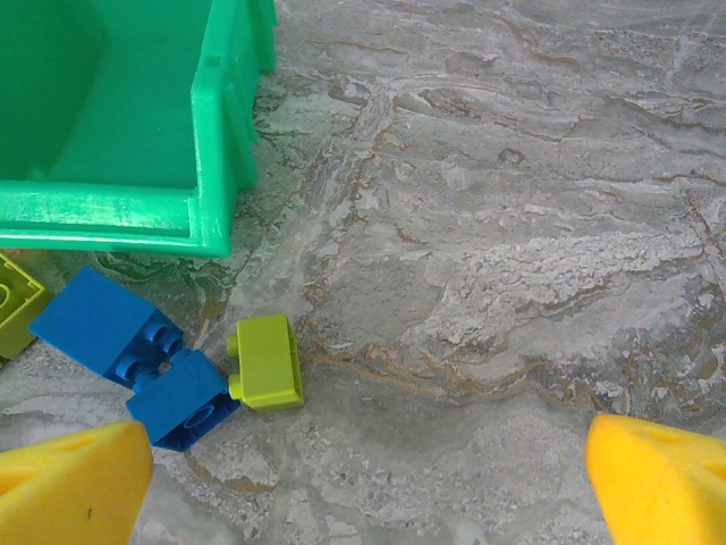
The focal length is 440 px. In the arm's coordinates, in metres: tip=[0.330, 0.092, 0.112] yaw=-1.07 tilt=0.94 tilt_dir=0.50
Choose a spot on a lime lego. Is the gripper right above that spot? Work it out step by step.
Lime lego: pixel (268, 361)
Going straight down, the gripper lands at: (369, 474)
Error right in the picture ≈ -0.037 m
Error up in the picture ≈ 0.037 m
Picture right, in the arm's axes = (cos(yaw), sin(yaw)) = (cos(-1.07), sin(-1.07)) = (0.480, -0.877)
Picture up, in the arm's axes = (-sin(yaw), cos(yaw)) = (0.877, 0.480)
Move = error right * picture right + error up * picture up = -0.037 * (0.480, -0.877) + 0.037 * (0.877, 0.480) = (0.015, 0.050) m
Goal = tip + move = (0.330, 0.092) + (0.015, 0.050) = (0.345, 0.142) m
Distance to move = sqrt(0.015^2 + 0.050^2) = 0.052 m
Lined up (within 0.02 m)? 0.052 >= 0.02, so no
